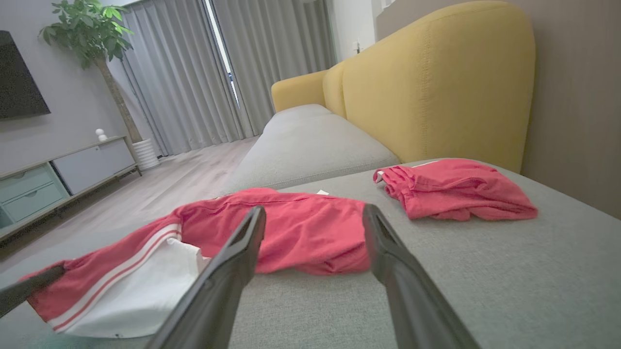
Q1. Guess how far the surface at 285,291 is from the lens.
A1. Approximately 25 cm.

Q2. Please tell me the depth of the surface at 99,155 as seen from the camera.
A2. Around 224 cm.

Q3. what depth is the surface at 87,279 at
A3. It's about 25 cm away.

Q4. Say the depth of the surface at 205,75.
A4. That's 334 cm.

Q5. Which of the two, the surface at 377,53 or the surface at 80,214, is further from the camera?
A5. the surface at 80,214

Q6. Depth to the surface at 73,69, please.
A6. Somewhere near 246 cm.

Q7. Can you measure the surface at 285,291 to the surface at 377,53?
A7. Around 88 cm.

